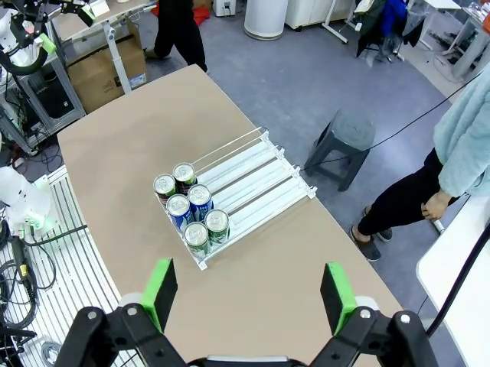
the green can seen at (217, 219) grasp width (m): 0.045
the green can seen at (217, 219) camera range (m): 0.581
the blue-and-white can seen at (178, 204) camera range (m): 0.587
